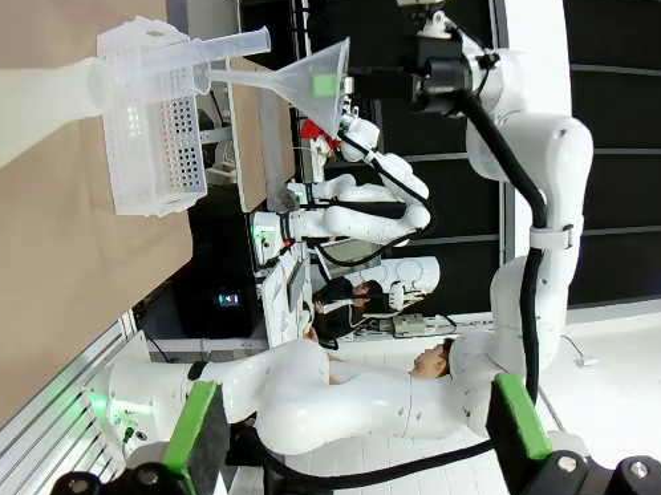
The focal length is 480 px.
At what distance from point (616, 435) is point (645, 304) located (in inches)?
87.16

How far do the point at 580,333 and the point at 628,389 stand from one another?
39.16 inches

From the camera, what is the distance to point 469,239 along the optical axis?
4609 millimetres

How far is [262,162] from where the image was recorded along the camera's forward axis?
204.0cm

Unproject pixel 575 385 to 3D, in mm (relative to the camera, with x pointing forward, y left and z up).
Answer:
(3406, -1963, -1113)

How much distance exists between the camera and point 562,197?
20.99 inches

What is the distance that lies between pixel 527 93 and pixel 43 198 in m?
0.602

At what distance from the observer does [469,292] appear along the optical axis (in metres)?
4.794

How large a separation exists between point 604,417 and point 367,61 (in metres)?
3.687

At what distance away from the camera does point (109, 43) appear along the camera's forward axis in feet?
1.914

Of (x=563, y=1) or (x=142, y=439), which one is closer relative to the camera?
(x=142, y=439)

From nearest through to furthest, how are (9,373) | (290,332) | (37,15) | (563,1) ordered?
1. (9,373)
2. (37,15)
3. (290,332)
4. (563,1)

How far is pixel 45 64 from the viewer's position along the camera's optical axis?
0.475 metres

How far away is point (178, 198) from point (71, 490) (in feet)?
2.455

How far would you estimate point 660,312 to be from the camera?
4.164 m

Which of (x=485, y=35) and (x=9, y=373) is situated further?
(x=485, y=35)

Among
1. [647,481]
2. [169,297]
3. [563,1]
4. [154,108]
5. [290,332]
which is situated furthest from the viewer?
[563,1]

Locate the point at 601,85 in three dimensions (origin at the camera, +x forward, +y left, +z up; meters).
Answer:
(3.947, -2.605, 1.592)

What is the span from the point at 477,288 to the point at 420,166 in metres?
1.405

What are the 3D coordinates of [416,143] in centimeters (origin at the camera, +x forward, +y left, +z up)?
(436.9, -79.3, 97.1)

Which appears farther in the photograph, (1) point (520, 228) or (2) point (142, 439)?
(1) point (520, 228)

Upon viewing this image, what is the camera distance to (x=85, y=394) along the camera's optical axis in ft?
2.336

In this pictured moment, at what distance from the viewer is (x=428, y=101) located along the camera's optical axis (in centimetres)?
51.0
